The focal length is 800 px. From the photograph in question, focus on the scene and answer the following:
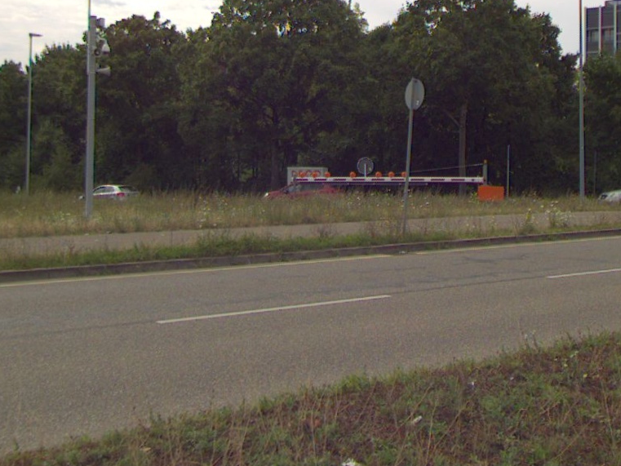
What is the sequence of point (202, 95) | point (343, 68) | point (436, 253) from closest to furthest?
point (436, 253) → point (343, 68) → point (202, 95)

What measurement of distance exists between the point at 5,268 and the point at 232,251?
11.8ft

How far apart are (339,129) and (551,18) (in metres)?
17.9

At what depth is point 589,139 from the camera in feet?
150

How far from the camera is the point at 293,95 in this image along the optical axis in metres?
43.1

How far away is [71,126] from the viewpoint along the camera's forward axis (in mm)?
72692

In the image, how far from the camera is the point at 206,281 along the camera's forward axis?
10238 mm

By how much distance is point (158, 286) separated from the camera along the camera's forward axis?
393 inches

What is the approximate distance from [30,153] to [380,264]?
2139 inches

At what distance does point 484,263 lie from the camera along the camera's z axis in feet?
40.0

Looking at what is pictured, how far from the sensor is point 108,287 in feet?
32.1

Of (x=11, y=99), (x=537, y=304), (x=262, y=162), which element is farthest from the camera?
(x=11, y=99)

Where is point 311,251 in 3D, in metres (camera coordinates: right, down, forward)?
(0.01, 0.30, 13.81)

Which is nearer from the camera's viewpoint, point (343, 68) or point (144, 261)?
point (144, 261)

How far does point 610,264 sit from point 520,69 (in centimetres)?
2998

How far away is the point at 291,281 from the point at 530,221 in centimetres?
972

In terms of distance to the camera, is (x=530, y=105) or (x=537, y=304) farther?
(x=530, y=105)

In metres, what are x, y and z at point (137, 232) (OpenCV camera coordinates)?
(-3.28, -0.02, 15.22)

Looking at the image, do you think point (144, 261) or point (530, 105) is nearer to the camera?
point (144, 261)

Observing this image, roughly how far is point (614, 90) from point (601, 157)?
3.63 m

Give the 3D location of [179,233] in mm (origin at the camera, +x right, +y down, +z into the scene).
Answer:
(-2487, -9, 15213)

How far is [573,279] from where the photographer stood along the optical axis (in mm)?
10308

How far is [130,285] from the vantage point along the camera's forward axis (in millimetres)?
9798
